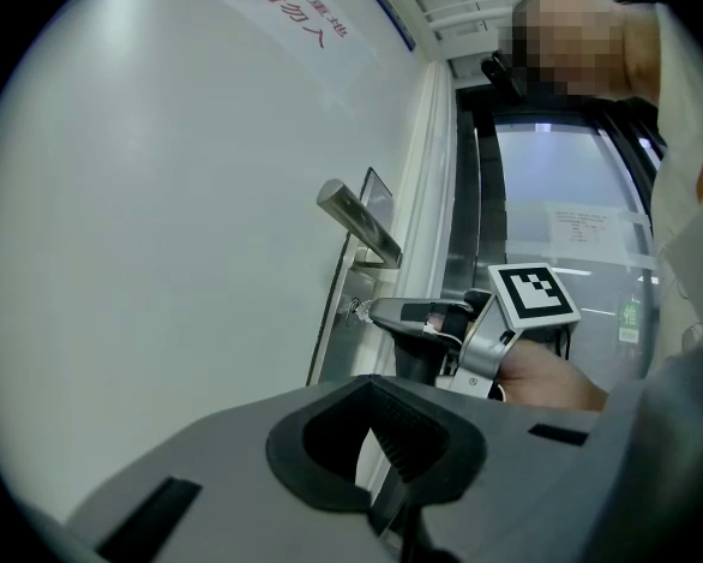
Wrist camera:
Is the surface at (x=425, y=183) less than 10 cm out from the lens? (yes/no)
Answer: No
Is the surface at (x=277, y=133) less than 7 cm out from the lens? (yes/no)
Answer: No
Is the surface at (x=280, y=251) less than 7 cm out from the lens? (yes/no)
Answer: No
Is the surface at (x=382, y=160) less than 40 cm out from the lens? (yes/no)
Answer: Yes
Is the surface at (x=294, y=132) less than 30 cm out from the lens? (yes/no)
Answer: Yes
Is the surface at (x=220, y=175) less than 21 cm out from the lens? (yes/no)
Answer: Yes
